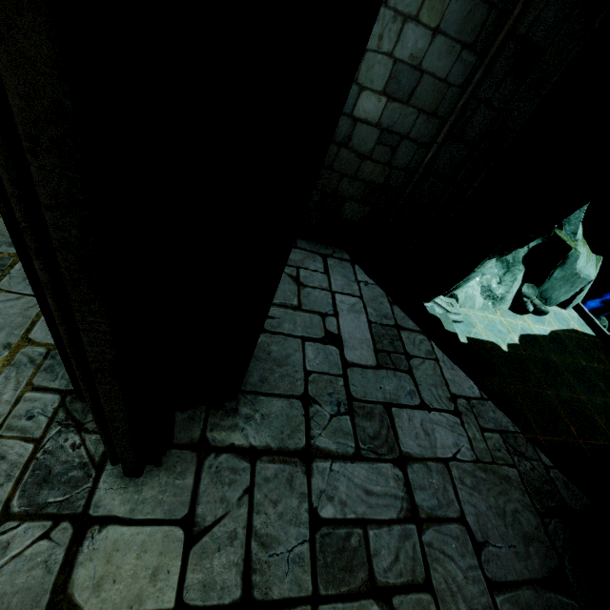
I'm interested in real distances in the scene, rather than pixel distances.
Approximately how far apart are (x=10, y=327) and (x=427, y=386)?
4.18m

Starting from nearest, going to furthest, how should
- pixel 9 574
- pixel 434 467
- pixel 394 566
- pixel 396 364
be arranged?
pixel 9 574 → pixel 394 566 → pixel 434 467 → pixel 396 364

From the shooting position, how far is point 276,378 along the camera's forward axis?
3.08m

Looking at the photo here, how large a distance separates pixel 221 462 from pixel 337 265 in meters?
3.23

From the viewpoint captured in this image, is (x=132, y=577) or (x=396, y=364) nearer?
(x=132, y=577)

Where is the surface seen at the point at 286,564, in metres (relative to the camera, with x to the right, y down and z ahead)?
(-0.13, 1.80, 2.12)

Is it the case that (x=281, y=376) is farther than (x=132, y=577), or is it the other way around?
(x=281, y=376)

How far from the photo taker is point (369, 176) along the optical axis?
4.22m

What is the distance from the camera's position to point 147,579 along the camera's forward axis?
1.86m

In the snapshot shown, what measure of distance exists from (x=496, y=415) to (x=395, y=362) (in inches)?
53.8

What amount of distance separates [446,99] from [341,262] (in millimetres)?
2406

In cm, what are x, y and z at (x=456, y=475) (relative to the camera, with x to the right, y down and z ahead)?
(149, 167, 300)

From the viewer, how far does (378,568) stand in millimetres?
2275

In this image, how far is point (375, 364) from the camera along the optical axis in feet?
11.9

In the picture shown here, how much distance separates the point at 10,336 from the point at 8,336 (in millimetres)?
19

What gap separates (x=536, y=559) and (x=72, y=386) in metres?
4.12

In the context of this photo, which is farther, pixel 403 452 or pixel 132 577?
pixel 403 452

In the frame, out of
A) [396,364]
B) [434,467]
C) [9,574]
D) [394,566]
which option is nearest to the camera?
[9,574]

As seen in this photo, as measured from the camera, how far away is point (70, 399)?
7.78ft

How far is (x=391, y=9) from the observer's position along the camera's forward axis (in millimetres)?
3006

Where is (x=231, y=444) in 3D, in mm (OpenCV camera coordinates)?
(-611, 1154, 2521)

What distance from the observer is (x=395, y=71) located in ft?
11.1

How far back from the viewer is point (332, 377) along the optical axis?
3.30 meters
